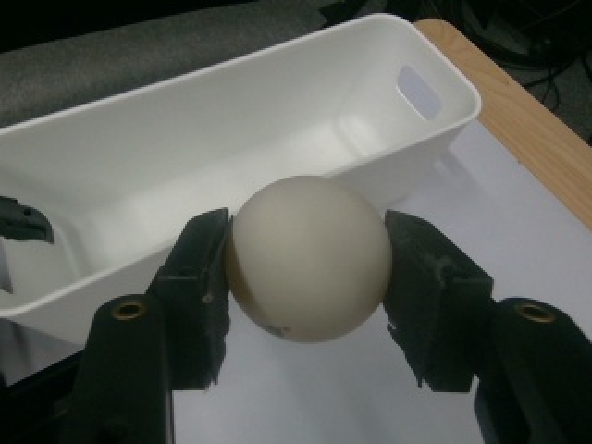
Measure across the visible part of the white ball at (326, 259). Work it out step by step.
Physical span ≈ 3.7 cm
Opposite edges: (226, 259), (391, 259)
Span in the image = 391 − 226 = 165 px
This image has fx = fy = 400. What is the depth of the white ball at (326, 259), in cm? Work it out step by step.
Distance from the camera = focal length × physical span / span in the image = 400 × 3.7 / 165 = 9.0 cm
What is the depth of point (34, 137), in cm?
21.0
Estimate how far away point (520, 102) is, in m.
0.395
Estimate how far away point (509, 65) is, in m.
1.335
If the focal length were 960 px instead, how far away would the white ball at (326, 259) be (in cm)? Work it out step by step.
Distance from the camera = focal length × physical span / span in the image = 960 × 3.7 / 165 = 21.5 cm
